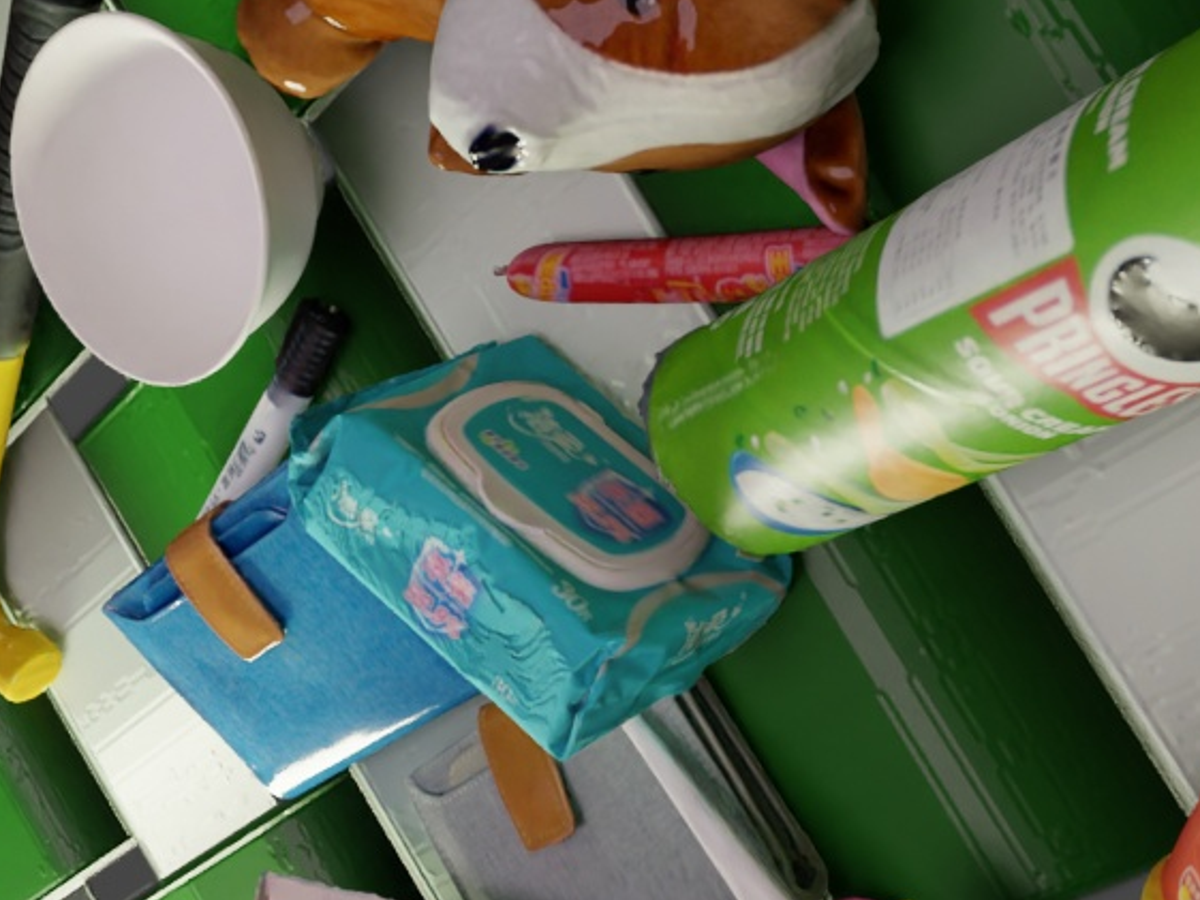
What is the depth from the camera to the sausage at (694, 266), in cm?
56.1
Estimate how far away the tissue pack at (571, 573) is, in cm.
57.9
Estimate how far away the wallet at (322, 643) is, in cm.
68.7
